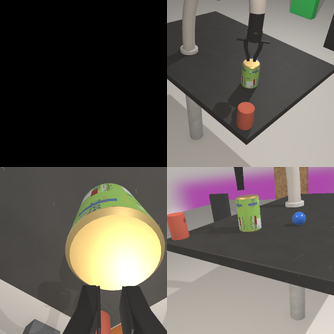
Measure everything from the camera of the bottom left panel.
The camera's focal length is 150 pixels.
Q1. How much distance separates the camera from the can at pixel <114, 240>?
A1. Around 9.9 cm

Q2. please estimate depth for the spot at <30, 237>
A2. Around 23.3 cm

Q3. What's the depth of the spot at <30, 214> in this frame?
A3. Around 21.3 cm

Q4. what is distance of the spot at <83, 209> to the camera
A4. Around 11.5 cm

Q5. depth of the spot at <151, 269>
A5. Around 10.9 cm

